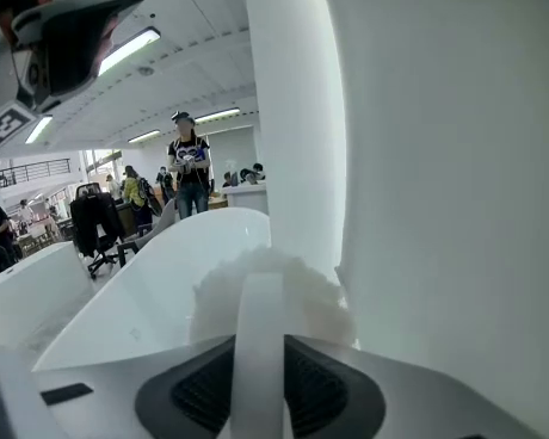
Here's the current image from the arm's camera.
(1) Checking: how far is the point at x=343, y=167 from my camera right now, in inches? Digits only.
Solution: 14.1
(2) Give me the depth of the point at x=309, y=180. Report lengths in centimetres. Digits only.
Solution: 38.7
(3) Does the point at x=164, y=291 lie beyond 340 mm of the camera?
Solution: yep
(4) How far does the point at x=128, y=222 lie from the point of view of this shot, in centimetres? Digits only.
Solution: 289.4
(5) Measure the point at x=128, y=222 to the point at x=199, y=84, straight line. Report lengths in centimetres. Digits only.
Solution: 302.7
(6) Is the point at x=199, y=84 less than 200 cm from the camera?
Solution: nope
